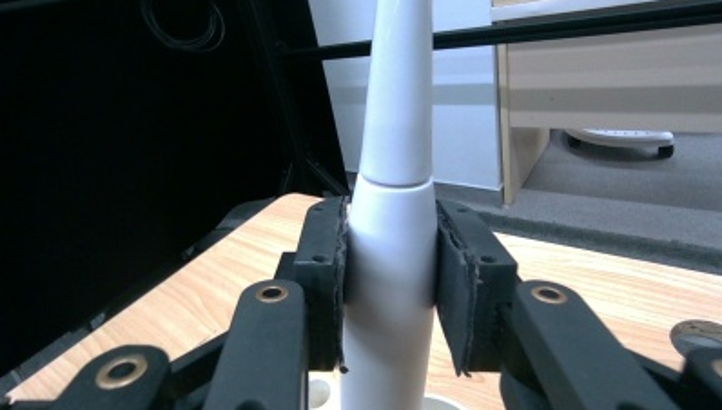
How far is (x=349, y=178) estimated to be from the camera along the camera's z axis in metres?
1.76

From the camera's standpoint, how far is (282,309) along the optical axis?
66 mm

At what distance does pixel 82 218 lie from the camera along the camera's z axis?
41.05 inches

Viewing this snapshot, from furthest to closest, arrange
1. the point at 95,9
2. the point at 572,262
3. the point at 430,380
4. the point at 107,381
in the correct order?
the point at 95,9 → the point at 572,262 → the point at 430,380 → the point at 107,381

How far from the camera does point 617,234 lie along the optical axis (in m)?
1.33

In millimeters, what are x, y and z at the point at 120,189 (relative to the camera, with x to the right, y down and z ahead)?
(-687, -44, 1111)

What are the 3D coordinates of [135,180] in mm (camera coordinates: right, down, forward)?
(-662, -72, 1141)

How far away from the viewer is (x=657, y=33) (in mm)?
1077

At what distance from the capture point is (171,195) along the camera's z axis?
48.74 inches

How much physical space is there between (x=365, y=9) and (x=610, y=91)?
84.0 cm

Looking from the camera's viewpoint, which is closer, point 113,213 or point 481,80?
point 113,213

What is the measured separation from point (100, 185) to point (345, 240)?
1208mm

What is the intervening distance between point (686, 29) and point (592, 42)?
212 millimetres

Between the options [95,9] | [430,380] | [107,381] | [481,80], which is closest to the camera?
[107,381]

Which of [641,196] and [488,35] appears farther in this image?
[641,196]

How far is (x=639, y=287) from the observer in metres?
0.36

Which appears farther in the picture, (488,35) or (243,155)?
(243,155)

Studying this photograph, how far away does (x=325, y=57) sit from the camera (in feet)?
3.89

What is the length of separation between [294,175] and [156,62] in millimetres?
600

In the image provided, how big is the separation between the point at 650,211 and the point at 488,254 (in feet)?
5.42

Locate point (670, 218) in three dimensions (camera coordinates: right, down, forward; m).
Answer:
(1.051, 0.047, 1.345)

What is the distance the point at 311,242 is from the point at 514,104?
1.45 meters

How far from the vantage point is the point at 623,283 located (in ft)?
1.19
